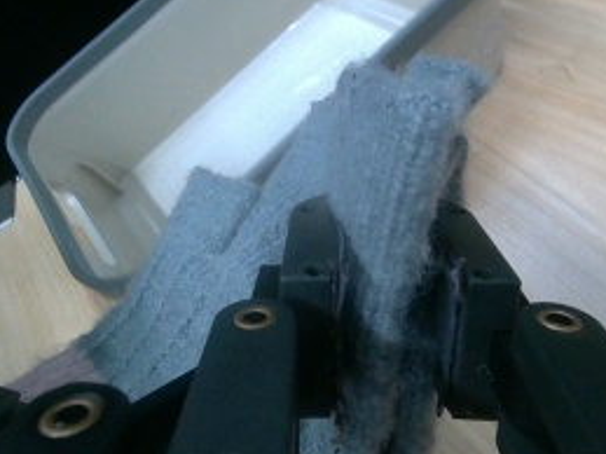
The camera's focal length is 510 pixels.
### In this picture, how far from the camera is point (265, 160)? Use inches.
8.5 in.

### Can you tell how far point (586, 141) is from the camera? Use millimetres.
256 mm.

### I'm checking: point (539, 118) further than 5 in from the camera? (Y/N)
Y.

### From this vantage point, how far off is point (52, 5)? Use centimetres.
114.3 cm.

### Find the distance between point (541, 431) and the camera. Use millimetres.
61 mm.

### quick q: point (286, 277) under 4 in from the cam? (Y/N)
Y.

